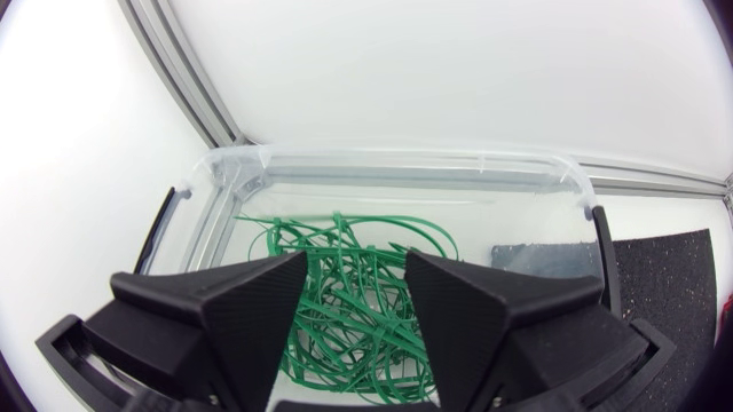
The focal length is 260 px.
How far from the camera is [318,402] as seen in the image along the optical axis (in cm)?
20.5

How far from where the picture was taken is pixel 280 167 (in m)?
0.388

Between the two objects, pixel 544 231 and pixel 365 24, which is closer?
pixel 365 24

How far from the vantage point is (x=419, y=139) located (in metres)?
0.328

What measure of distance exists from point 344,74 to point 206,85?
18.5cm

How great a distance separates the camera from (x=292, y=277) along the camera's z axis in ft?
0.288

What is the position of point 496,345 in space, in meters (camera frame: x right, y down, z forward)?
(0.029, 0.033, 0.040)

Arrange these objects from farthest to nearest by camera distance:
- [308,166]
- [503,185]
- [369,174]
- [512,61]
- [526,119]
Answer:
[308,166]
[369,174]
[503,185]
[526,119]
[512,61]

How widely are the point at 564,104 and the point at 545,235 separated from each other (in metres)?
0.166

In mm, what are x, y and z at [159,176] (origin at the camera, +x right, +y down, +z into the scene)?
(-250, -13, 262)

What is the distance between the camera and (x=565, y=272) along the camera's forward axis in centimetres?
22.0

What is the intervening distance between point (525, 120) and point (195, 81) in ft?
1.355

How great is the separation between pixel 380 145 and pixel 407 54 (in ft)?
0.456

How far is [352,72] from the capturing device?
269 millimetres

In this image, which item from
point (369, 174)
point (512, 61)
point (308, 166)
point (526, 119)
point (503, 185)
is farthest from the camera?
point (308, 166)

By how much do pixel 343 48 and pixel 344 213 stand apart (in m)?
0.208

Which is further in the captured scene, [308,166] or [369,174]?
[308,166]

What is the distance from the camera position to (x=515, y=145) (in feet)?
0.970

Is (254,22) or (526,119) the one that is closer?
(254,22)

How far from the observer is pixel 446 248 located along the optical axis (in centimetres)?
28.9

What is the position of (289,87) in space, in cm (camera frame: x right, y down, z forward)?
(-8.3, -12.4, 30.0)

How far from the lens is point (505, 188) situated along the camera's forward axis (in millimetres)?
302

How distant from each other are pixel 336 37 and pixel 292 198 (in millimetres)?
237
